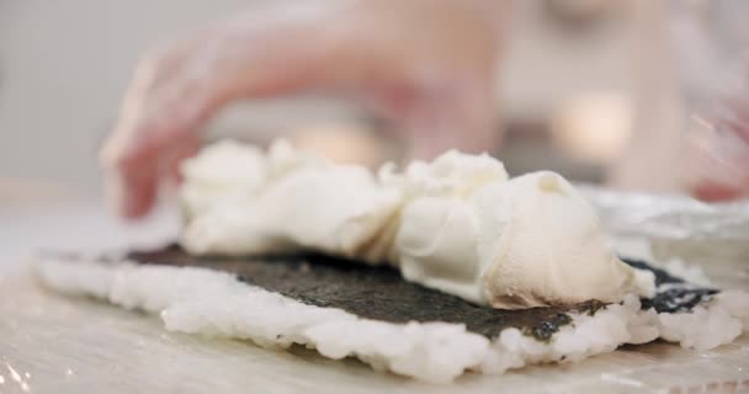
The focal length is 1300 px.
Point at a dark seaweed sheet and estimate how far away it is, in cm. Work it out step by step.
Location: (380, 289)
Opposite edges: (128, 255), (670, 304)
Apparent size = sqrt((670 - 128)^2 + (304 - 255)^2) = 544 px
Real size ≈ 15.8 cm
Distance from the camera = focal length * real size / apparent size = 1300 * 15.8 / 544 = 37.8 cm
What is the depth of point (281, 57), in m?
0.59
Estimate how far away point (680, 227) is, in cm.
43.9
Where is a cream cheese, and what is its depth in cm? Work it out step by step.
Location: (410, 223)
Opposite edges: (185, 186), (651, 275)
Apparent size = sqrt((651 - 185)^2 + (275 - 186)^2) = 474 px
Real size ≈ 14.3 cm
Distance from the camera = focal length * real size / apparent size = 1300 * 14.3 / 474 = 39.2 cm
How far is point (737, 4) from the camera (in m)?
0.51
